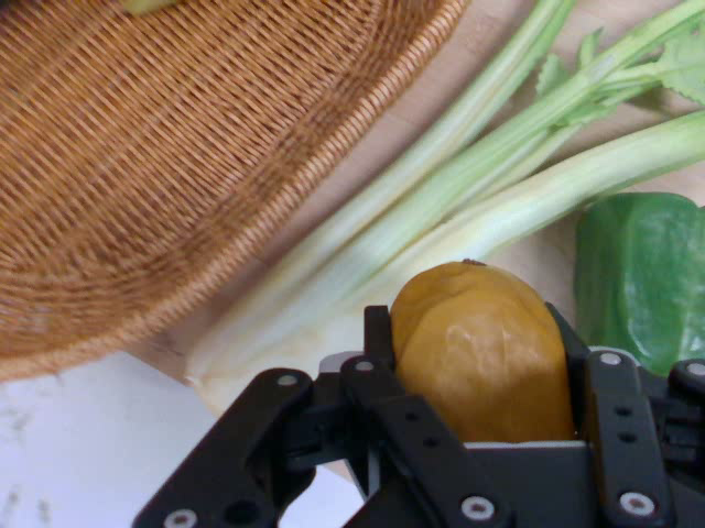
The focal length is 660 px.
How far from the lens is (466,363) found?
15.3 centimetres

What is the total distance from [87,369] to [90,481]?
4.9 cm

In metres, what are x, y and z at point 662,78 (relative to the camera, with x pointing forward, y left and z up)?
(0.305, -0.140, 0.084)

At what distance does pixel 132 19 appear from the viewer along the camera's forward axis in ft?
1.116

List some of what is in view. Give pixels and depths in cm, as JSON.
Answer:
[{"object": "celery stalks", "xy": [484, 183], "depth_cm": 30.5}, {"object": "green pepper", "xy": [644, 275], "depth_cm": 26.0}, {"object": "potato", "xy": [485, 356], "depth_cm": 15.3}]

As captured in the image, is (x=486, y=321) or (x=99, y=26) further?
(x=99, y=26)

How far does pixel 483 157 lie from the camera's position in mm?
301

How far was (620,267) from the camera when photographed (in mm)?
265

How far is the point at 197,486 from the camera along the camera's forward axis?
0.106 metres

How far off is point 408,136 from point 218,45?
0.106 metres

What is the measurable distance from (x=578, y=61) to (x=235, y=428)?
251mm

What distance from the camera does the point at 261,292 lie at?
29.2 cm

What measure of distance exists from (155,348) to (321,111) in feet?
0.452

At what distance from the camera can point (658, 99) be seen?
33.9 cm

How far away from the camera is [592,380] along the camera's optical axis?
13.2 centimetres

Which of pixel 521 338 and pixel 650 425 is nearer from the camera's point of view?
pixel 650 425

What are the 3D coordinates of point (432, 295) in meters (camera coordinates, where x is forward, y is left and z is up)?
(0.171, -0.020, -0.008)

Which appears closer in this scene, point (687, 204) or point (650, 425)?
point (650, 425)
